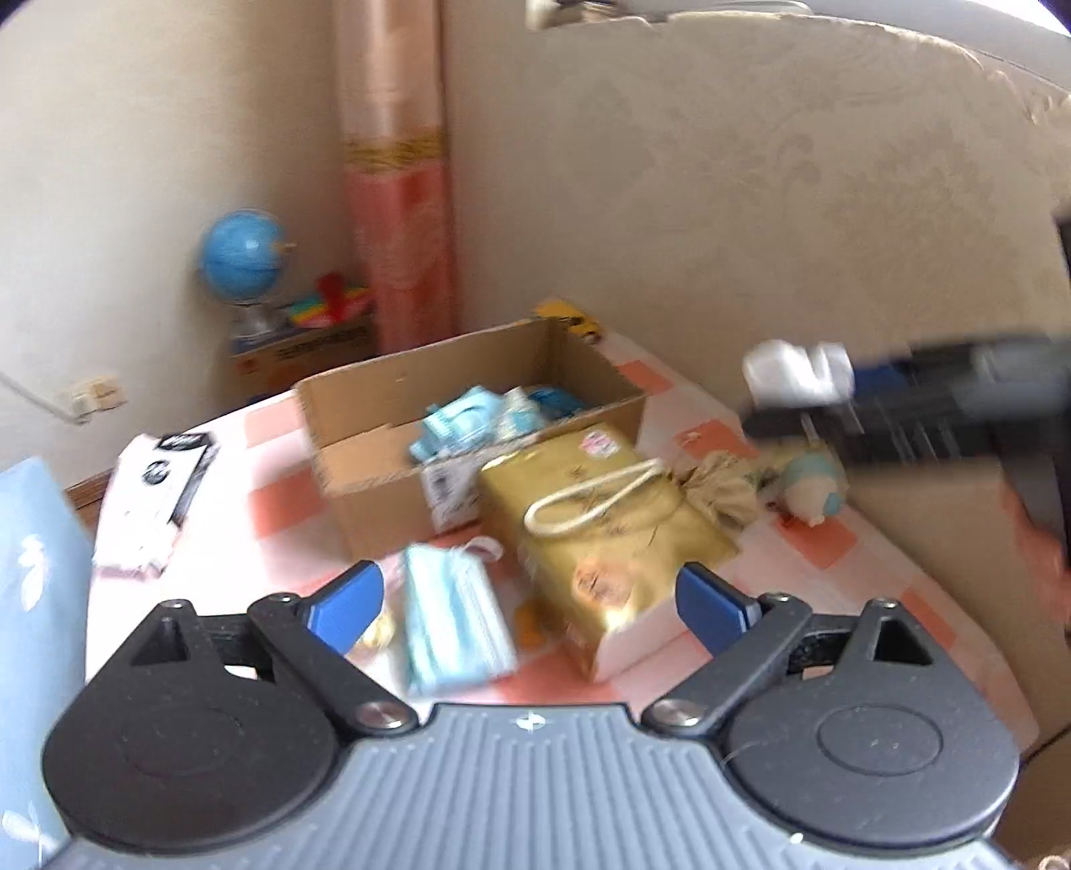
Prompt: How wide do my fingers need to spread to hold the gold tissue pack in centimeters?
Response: 9.9

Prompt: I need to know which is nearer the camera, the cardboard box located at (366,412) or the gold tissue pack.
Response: gold tissue pack

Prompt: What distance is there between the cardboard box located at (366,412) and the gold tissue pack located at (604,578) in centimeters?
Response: 24.9

